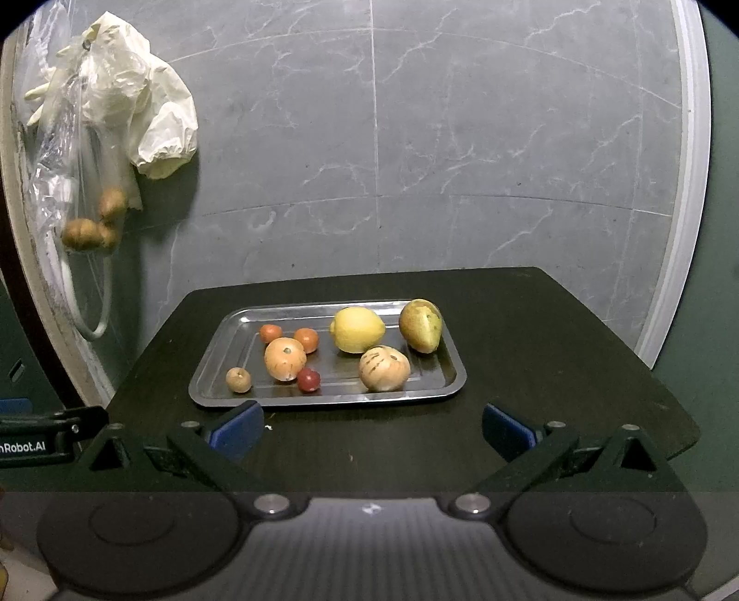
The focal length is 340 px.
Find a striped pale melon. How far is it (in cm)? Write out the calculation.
Location: (384, 368)
Opposite edges: (358, 371), (410, 366)
Apparent span = √((410 - 358)² + (371 - 366)²) = 52 px
Actual span ≈ 4.9 cm
Distance from the camera = focal length × actual span / apparent span = 340 × 4.9 / 52 = 32.0 cm
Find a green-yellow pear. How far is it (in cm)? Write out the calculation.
Location: (420, 325)
Opposite edges: (420, 299), (420, 353)
Apparent span = 353 - 299 = 54 px
Actual span ≈ 6.2 cm
Distance from the camera = focal length × actual span / apparent span = 340 × 6.2 / 54 = 39.0 cm
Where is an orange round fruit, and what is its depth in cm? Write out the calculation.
Location: (285, 358)
Opposite edges: (285, 337), (285, 381)
Apparent span = 381 - 337 = 44 px
Actual span ≈ 4.7 cm
Distance from the camera = focal length × actual span / apparent span = 340 × 4.7 / 44 = 36.3 cm
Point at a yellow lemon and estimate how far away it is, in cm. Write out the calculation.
Location: (357, 329)
Opposite edges: (334, 341), (378, 316)
Apparent span = √((378 - 334)² + (341 - 316)²) = 51 px
Actual span ≈ 5.6 cm
Distance from the camera = focal length × actual span / apparent span = 340 × 5.6 / 51 = 37.3 cm
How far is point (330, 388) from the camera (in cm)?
34.2
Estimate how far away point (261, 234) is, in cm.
54.3
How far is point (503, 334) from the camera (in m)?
0.412
